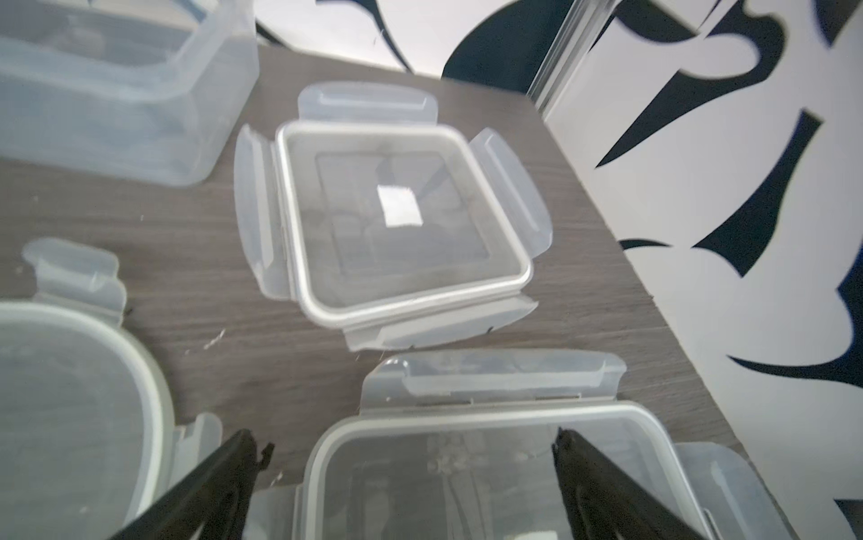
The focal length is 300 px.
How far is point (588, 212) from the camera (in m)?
0.297
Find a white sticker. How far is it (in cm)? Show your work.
Pixel: (397, 197)
Opposite edges: (382, 209), (416, 201)
Apparent size = √((416 − 382)² + (209 − 201)²) = 35 px
True size ≈ 2.8 cm
Distance from the camera = focal length × true size / apparent size = 300 × 2.8 / 35 = 24.0 cm
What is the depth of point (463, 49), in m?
0.386
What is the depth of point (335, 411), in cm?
15.2
